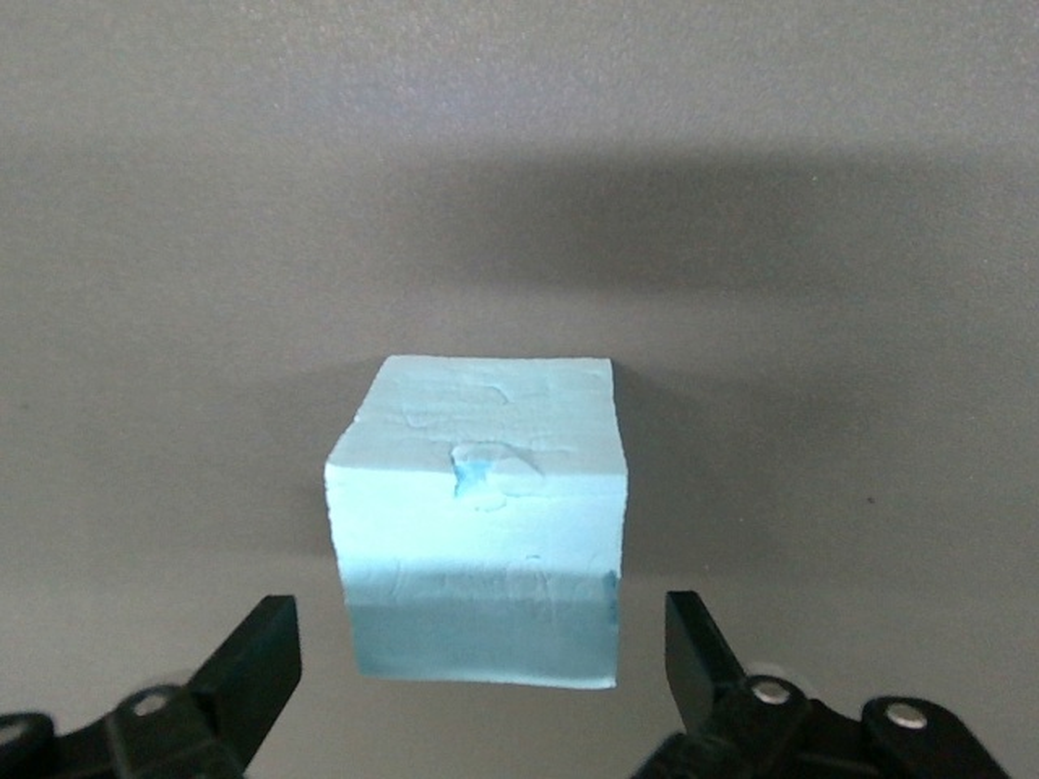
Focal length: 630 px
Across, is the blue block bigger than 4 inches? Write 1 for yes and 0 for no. 0
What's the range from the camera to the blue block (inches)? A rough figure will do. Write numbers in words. Five inches.
